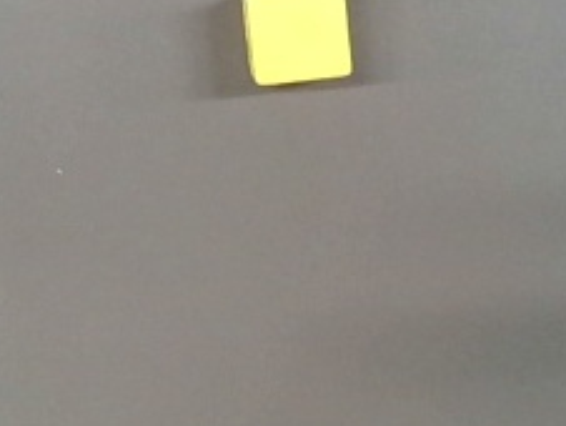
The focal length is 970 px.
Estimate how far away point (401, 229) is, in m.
0.561
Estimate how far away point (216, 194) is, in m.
0.560
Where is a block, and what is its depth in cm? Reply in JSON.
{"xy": [296, 33], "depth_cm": 49.0}
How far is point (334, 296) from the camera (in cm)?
56.9
